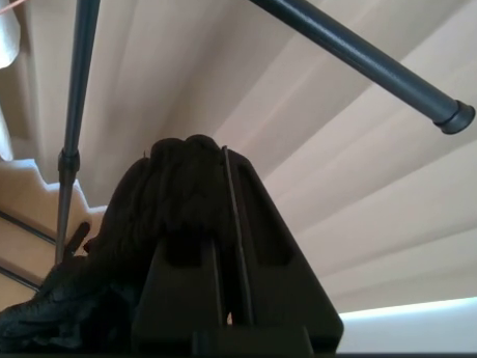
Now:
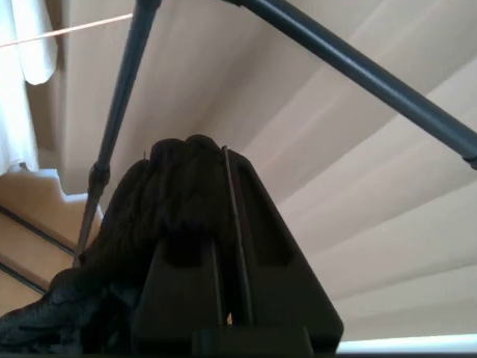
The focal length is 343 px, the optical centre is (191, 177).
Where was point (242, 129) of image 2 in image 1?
[218, 106]
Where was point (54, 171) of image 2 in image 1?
[31, 161]
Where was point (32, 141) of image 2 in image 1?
[3, 129]
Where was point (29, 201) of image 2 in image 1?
[8, 192]
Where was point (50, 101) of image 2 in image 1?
[18, 85]
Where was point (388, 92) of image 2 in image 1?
[355, 52]
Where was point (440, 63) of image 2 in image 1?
[415, 27]
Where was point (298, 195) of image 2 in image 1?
[278, 171]
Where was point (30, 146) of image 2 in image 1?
[2, 135]
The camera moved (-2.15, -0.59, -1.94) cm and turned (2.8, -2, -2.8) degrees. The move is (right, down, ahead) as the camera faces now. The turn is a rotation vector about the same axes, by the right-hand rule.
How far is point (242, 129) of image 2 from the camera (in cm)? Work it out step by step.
Match in image 1: (218, 106)
Lens distortion: small
Corrected for the turn = (218, 106) rotated by (-2.8, 2, 2.8) degrees = (233, 125)
Shift in x = 233 - 242 = -9 px, too small to triangulate
Depth by eye ≈ 72.1 cm
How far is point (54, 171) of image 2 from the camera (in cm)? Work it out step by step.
Match in image 1: (31, 161)
Lens distortion: small
Corrected for the turn = (31, 161) rotated by (-2.8, 2, 2.8) degrees = (46, 171)
Shift in x = 46 - 54 = -8 px, too small to triangulate
Depth by eye ≈ 142.2 cm
